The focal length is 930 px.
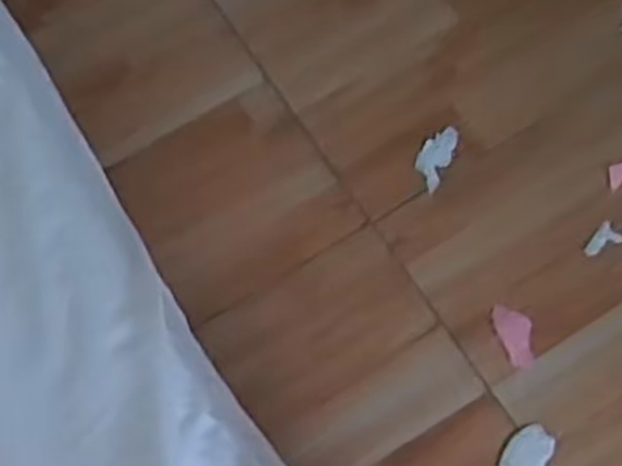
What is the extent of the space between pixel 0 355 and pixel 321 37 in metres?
0.92

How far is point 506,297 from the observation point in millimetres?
1120

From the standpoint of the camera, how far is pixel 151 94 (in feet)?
3.97

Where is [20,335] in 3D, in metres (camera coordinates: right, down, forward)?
(-0.150, 0.053, 0.482)

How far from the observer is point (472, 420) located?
101.5cm

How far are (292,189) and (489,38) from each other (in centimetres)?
41.1

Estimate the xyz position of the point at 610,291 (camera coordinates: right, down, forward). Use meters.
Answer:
(0.359, 0.070, 1.116)

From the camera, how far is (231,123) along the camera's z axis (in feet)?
3.92

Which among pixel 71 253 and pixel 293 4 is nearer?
pixel 71 253

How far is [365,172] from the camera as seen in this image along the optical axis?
1157 mm

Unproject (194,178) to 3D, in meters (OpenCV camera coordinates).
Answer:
(-0.146, -0.068, 1.167)

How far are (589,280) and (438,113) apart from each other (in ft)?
0.97

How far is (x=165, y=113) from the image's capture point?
1.20m

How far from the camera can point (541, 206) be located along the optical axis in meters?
1.17

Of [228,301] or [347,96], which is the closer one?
[228,301]

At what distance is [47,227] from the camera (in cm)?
50.7

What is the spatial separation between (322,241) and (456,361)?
0.702 feet

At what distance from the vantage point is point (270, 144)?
1.18m

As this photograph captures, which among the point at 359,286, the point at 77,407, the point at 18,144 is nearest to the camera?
the point at 77,407

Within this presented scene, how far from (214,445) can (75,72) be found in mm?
832

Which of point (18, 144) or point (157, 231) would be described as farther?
point (157, 231)

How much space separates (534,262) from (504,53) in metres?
0.37

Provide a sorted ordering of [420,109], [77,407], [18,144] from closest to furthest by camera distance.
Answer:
1. [77,407]
2. [18,144]
3. [420,109]
